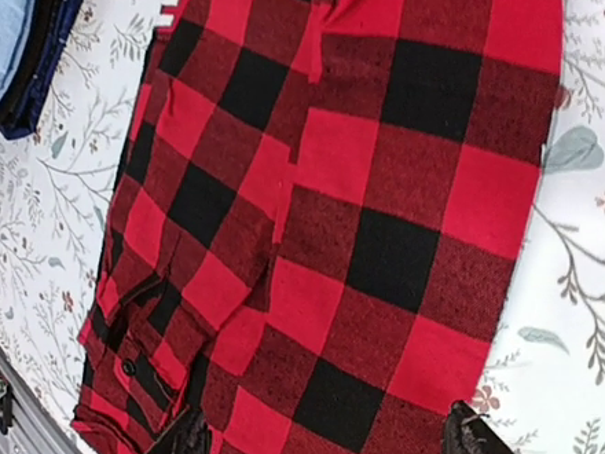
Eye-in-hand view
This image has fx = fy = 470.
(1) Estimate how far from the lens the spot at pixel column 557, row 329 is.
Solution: Its depth is about 17.6 cm.
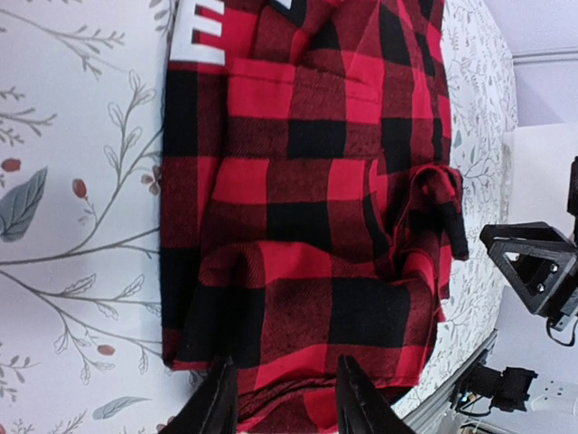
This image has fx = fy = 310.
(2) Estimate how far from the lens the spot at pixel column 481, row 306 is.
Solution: Its depth is about 47.1 cm.
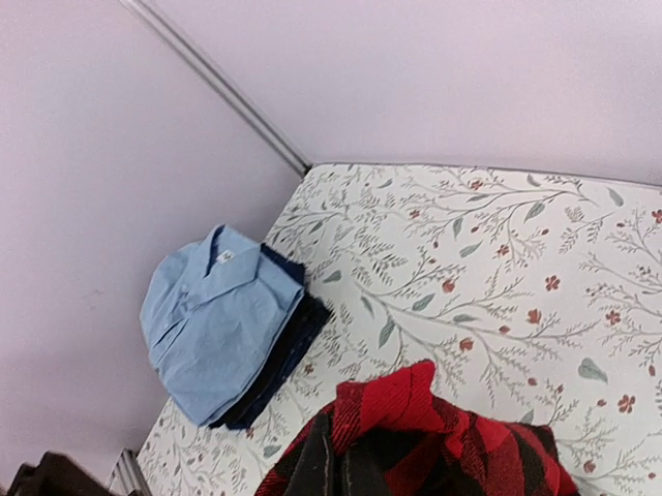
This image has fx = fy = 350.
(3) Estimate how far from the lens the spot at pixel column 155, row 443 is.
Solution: Its depth is about 52.4 cm.
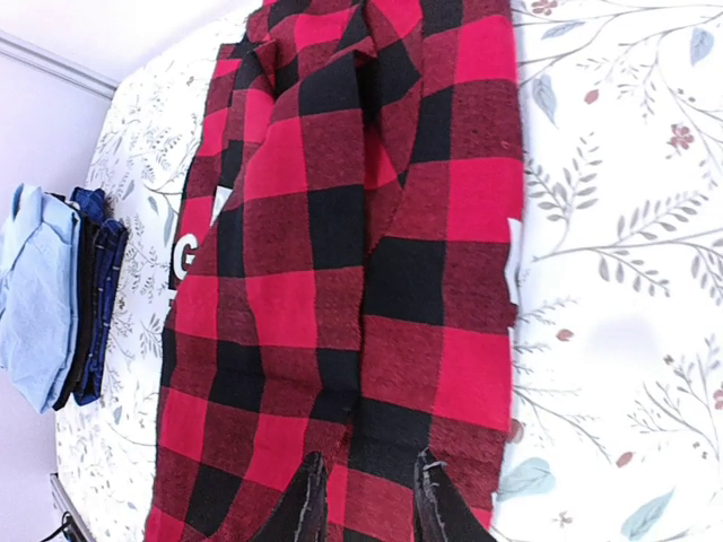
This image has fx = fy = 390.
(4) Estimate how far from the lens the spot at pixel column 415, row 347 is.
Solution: Its depth is about 16.3 cm.
